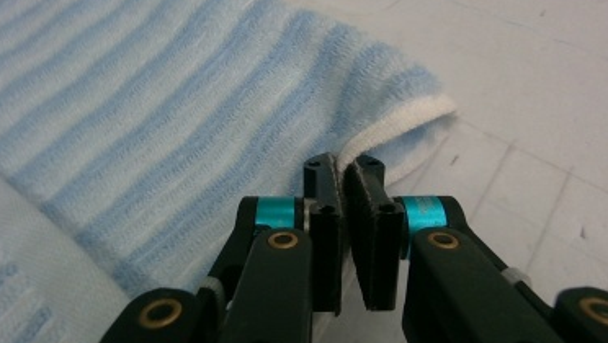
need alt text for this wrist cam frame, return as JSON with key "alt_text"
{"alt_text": "Black robot gripper pinching the edge of a blue and white striped towel on a pale surface"}
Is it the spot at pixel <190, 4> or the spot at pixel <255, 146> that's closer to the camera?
Looks like the spot at pixel <255, 146>.
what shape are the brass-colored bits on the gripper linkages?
They're round, like small rings.
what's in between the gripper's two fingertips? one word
Towel
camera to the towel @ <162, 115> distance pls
It's about 13.4 cm away.
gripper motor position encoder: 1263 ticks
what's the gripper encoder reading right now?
The gripper encoder reads 1263 ticks.
